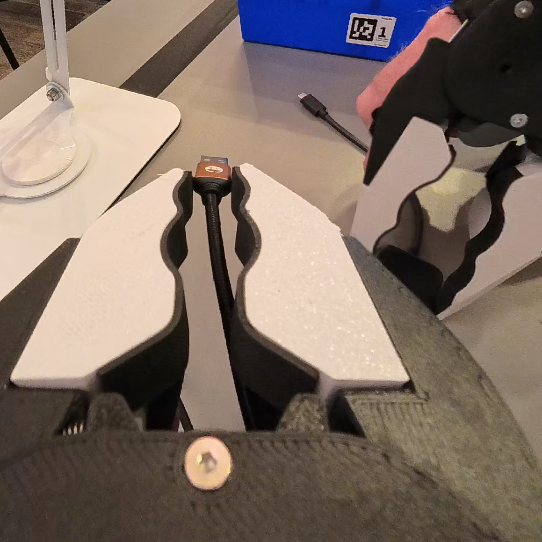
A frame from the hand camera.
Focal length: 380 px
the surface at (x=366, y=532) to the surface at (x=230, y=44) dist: 43.9 centimetres
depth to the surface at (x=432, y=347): 7.7 centimetres
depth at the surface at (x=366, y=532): 5.2 centimetres
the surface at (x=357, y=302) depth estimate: 8.2 centimetres
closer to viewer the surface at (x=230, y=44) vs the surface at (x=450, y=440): the surface at (x=450, y=440)
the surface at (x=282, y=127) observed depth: 31.9 centimetres
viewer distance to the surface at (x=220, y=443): 5.5 centimetres
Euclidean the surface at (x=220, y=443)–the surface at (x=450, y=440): 3.4 centimetres
